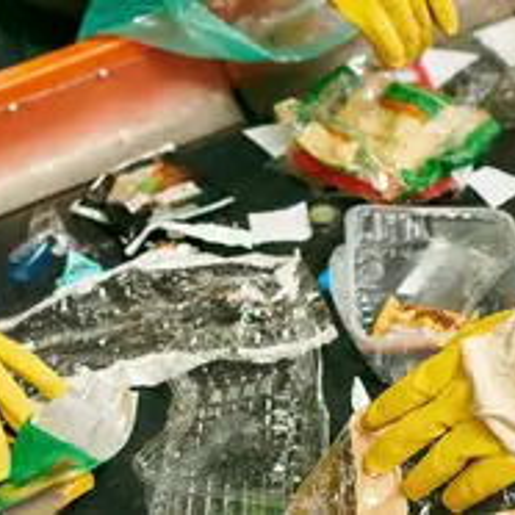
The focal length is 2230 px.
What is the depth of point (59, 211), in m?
2.16
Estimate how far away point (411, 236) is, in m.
2.09
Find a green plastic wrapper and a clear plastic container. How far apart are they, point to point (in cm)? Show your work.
Green plastic wrapper: pixel (383, 134), depth ≈ 214.9 cm
Clear plastic container: pixel (425, 272), depth ≈ 205.0 cm
Difference in the image plane ≈ 13.7 cm
Depth difference = 214.9 - 205.0 = 9.9 cm
Total distance = √(difference in the image plane² + depth difference²) = √(13.7² + 9.9²) = 16.9 cm
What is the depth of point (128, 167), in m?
2.19
